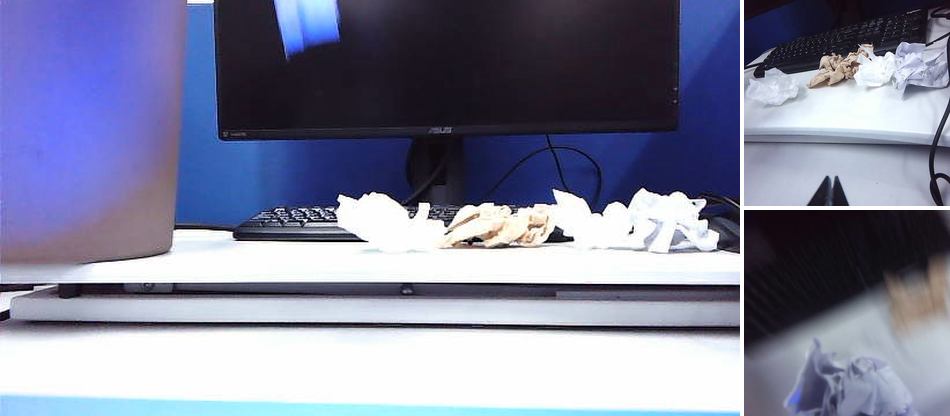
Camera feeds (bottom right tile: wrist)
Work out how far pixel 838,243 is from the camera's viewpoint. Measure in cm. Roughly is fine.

42 cm

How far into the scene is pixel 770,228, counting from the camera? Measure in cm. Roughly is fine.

44 cm

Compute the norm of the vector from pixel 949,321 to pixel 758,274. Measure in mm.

313 mm

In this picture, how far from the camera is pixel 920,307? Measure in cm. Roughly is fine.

39 cm

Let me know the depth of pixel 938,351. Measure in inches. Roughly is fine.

14 in

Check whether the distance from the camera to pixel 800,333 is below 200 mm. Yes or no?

no

